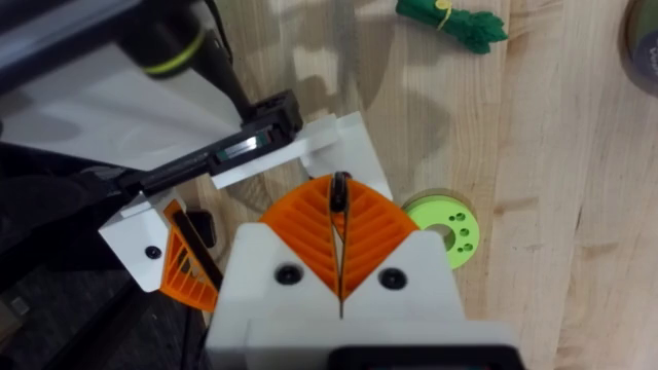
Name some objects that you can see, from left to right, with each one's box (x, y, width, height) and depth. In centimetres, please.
1. green bundle: [396, 0, 112, 54], 33.0 cm
2. lime green plastic disc: [404, 195, 75, 74], 40.8 cm

